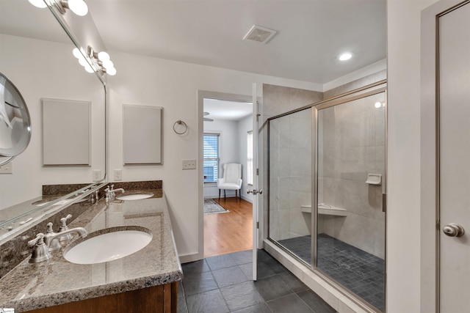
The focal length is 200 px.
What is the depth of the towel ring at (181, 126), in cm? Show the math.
Edges: (172, 127), (188, 127)
Real size ≈ 18.7 cm
Size in pixels = 188 - 172 = 16 px
Depth = focal length * real size / size in pixels = 200 * 18.7 / 16 = 233.8 cm
